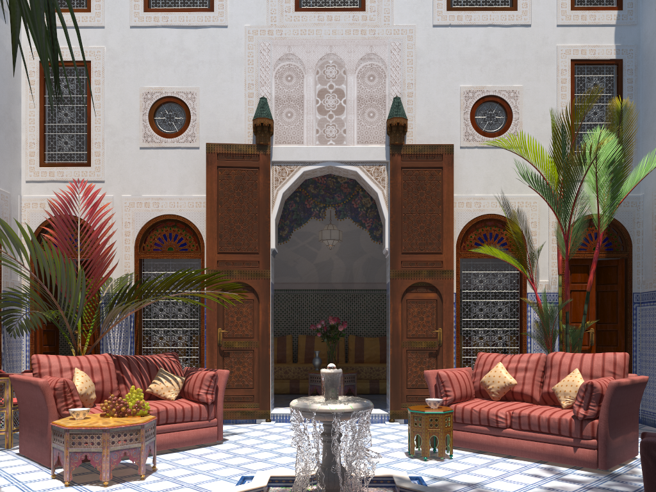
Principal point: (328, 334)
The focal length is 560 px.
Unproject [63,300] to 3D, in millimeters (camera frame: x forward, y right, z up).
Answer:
(4052, -1913, 249)

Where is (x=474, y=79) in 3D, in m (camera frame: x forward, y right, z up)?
(5.12, 1.34, 2.33)

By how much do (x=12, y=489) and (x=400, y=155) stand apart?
3.96m

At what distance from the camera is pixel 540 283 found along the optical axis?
16.8ft

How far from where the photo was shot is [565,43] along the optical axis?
5.12 metres

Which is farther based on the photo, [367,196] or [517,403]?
[367,196]

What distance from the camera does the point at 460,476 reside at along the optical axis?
3232 millimetres

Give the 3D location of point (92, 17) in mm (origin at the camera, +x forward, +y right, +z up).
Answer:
(5140, -2156, 2904)

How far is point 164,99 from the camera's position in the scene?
202 inches

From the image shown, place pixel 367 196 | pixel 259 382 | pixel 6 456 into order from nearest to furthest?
1. pixel 6 456
2. pixel 259 382
3. pixel 367 196

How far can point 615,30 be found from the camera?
5.12m

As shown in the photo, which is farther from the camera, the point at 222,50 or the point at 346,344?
the point at 346,344

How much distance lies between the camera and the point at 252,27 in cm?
513

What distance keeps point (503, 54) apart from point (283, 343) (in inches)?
159

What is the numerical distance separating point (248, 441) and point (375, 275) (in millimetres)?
3731

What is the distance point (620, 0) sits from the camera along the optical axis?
201 inches

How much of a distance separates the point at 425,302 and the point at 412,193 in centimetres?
99

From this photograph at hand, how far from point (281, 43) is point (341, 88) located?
684 mm

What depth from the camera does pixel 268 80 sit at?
513 cm

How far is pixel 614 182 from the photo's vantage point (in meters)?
4.16

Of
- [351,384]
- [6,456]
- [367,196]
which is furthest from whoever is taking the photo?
[351,384]

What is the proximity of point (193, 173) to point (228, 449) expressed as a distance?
2.61 meters

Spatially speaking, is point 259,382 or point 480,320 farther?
point 480,320
